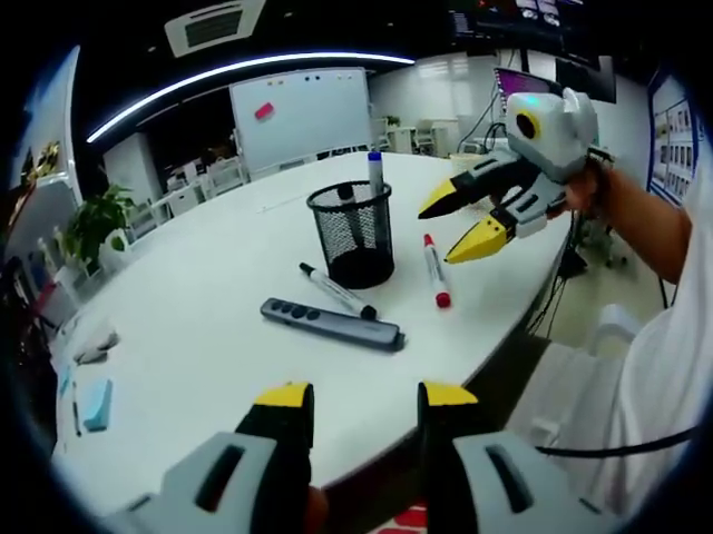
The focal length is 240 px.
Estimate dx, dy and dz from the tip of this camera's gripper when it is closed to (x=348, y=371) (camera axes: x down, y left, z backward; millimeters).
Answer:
(30, 11, -53)

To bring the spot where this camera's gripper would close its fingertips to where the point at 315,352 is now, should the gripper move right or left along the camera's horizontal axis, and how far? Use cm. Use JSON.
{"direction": "left", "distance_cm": 4.1}

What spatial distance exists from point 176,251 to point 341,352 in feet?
1.817

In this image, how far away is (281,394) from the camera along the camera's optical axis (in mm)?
90

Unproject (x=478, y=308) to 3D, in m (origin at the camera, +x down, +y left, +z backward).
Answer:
(0.037, -0.111, -0.209)

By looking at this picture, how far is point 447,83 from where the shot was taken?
346.4 centimetres

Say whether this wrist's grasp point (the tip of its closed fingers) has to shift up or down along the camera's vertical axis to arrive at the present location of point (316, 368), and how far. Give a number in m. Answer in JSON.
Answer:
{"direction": "down", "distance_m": 0.032}

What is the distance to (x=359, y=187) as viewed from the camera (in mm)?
267

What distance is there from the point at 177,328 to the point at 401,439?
0.302 metres

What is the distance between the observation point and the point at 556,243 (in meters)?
0.279

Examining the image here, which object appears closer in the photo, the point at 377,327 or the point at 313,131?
the point at 377,327

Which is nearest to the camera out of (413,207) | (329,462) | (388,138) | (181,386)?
(329,462)

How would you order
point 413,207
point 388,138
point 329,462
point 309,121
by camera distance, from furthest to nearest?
1. point 388,138
2. point 309,121
3. point 413,207
4. point 329,462

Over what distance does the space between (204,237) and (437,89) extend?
5.309 m

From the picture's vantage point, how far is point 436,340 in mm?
189

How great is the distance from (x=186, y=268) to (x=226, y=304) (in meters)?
0.216

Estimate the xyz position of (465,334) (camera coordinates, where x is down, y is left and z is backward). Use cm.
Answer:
(5.6, -8.8, -18.9)

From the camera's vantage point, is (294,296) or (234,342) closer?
(234,342)

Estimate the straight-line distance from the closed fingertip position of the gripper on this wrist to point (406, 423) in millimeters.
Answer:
63

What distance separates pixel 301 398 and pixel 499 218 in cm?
19.0

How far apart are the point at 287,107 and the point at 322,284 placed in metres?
1.358

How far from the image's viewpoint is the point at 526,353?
0.953 feet

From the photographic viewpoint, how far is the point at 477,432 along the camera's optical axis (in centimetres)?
6.1

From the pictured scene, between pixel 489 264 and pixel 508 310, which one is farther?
pixel 489 264

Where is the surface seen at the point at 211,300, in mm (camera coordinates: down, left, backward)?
(42, 218, -278)

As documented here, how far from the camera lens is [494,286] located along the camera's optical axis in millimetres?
230

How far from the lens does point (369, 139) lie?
146.5cm
